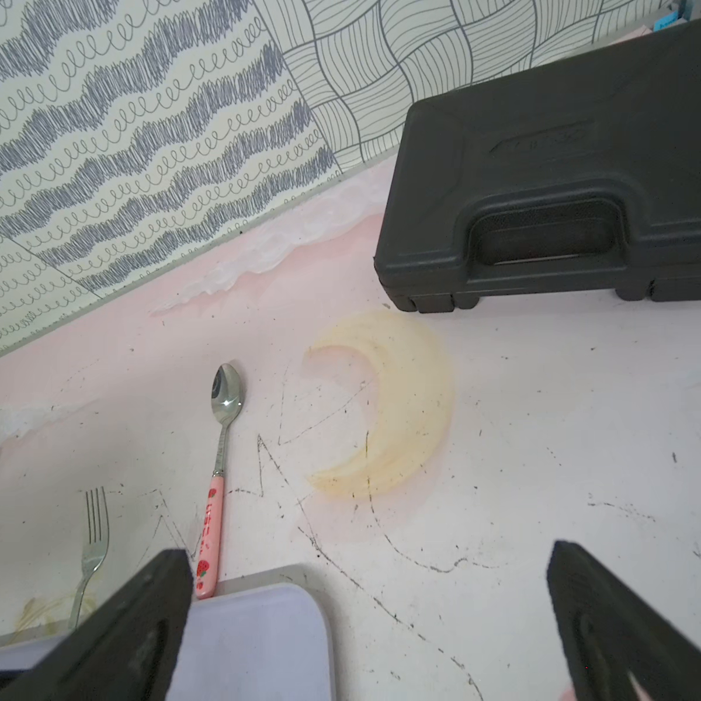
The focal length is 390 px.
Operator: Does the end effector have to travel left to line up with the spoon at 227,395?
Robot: Yes
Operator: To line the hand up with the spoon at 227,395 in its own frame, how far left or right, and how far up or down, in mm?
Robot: Left by 127 millimeters and down by 110 millimeters
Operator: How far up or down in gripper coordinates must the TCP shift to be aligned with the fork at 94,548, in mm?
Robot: Down by 225 millimeters
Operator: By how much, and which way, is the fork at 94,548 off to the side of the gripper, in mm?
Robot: Left by 246 millimeters
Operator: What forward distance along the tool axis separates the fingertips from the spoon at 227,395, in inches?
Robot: 9.3 inches
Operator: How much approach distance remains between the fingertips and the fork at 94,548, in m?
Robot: 0.176 meters
